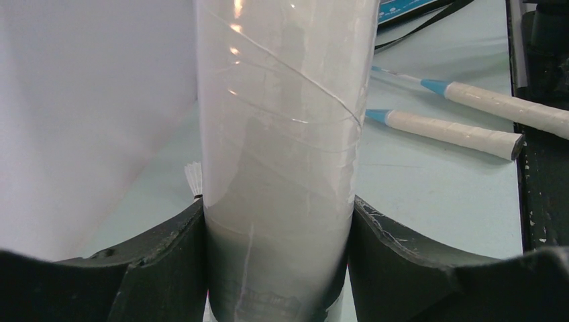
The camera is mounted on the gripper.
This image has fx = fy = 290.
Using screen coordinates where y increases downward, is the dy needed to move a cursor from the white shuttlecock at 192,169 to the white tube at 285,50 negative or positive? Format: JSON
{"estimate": "negative"}
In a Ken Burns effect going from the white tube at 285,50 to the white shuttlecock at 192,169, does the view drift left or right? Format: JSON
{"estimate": "left"}
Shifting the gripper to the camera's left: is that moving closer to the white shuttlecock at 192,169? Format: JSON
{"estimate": "yes"}
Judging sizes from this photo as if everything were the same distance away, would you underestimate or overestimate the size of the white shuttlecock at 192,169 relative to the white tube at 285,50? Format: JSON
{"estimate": "underestimate"}
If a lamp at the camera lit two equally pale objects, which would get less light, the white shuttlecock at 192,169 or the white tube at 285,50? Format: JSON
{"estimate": "the white shuttlecock"}
